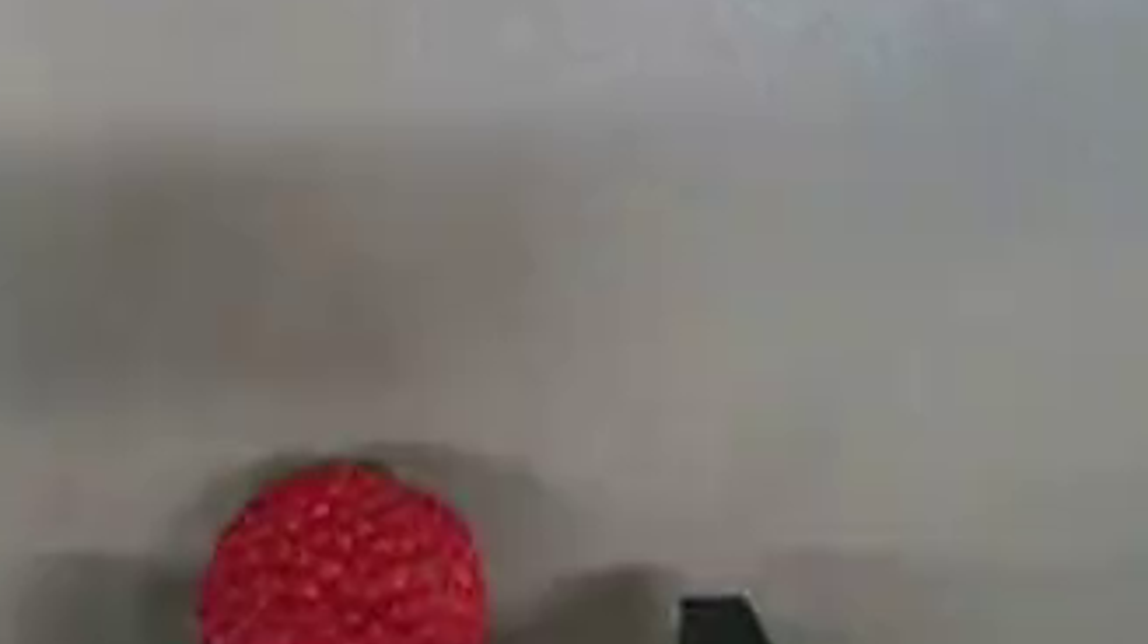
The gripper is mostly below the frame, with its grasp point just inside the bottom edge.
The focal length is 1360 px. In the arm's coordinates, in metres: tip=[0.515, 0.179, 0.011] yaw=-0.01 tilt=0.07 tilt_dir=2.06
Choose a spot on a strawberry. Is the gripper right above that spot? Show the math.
Strawberry: pixel (344, 610)
Spot straight below the gripper: (315, 617)
Offset right in the picture ≈ 0.004 m
Offset up in the picture ≈ 0.006 m
Picture right, in the arm's axes = (cos(yaw), sin(yaw)) = (cos(-0.01), sin(-0.01)) = (1.000, -0.010)
Picture up, in the arm's axes = (-sin(yaw), cos(yaw)) = (0.010, 1.000)
Move = offset right × picture right + offset up × picture up = 0.004 × (1.000, -0.010) + 0.006 × (0.010, 1.000) = (0.004, 0.006) m
Goal = tip + move = (0.515, 0.179) + (0.004, 0.006) = (0.519, 0.185) m
Distance to move = √(0.004² + 0.006²) = 0.007 m
Lined up (within 0.02 m)? 0.007 < 0.02, so yes
